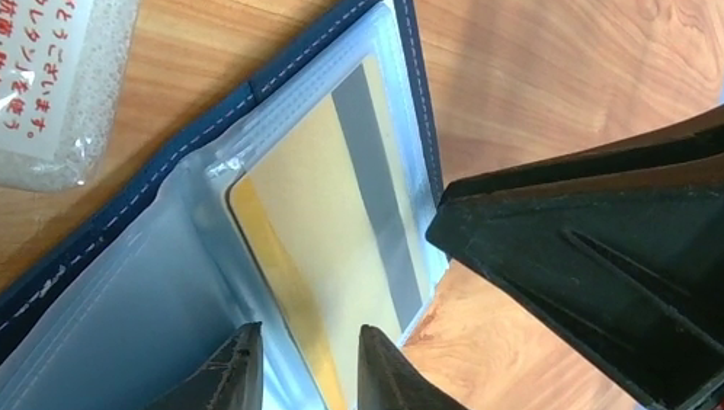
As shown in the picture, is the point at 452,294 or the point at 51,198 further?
the point at 452,294

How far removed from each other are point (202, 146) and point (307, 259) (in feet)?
0.12

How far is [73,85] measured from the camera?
74 mm

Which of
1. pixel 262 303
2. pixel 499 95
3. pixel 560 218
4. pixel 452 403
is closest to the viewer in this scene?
pixel 452 403

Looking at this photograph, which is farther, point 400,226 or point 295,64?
point 400,226

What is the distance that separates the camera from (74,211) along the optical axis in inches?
4.22

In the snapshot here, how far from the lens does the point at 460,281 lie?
9.66 inches

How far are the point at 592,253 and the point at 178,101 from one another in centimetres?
10.9

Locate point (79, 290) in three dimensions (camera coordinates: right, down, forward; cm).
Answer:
(-4.9, 1.5, 10.4)

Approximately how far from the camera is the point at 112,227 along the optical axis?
0.11 metres

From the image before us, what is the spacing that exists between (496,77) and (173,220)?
0.15 metres

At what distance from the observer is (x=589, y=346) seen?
169 mm

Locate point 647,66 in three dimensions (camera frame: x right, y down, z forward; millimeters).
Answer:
(169, -81, 396)

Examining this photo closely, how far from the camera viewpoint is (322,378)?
0.522 feet

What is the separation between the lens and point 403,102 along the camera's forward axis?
0.17 m

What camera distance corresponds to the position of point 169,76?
11.9 cm

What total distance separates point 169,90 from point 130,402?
6.0 cm

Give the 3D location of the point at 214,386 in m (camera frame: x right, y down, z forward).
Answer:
(-0.024, 0.029, 0.098)

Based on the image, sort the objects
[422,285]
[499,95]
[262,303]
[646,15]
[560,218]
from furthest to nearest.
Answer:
1. [646,15]
2. [499,95]
3. [422,285]
4. [560,218]
5. [262,303]

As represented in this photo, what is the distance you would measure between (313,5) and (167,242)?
6.7 cm

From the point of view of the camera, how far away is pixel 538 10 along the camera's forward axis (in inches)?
9.86

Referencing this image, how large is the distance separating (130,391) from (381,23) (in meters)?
0.10

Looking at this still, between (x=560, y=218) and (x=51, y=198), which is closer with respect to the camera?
(x=51, y=198)
